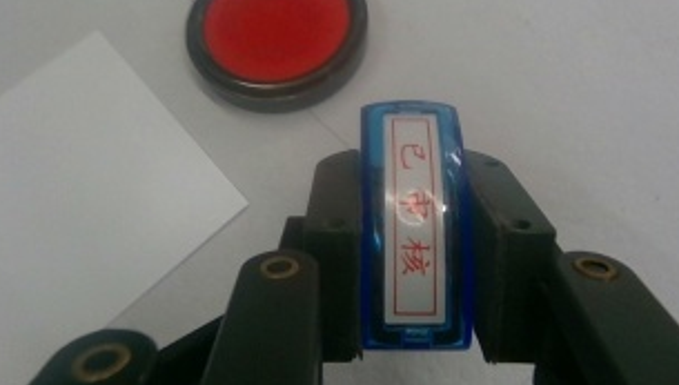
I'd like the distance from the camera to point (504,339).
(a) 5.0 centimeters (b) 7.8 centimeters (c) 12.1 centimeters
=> (b)
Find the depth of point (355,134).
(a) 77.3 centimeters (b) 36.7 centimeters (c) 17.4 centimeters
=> (c)
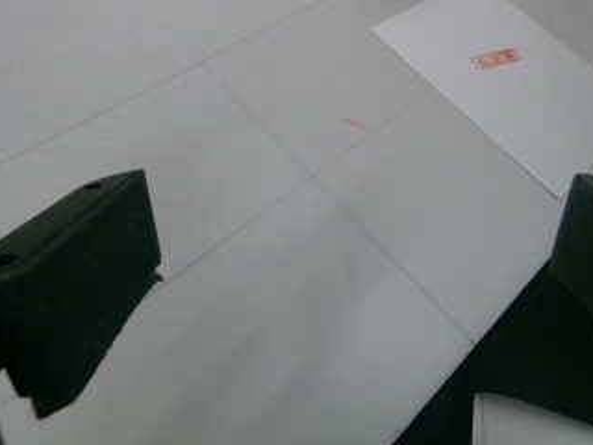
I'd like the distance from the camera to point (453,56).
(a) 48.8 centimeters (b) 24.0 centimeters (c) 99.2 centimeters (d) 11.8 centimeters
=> (b)
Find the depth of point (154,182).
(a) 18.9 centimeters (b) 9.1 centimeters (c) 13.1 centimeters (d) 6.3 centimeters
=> (a)
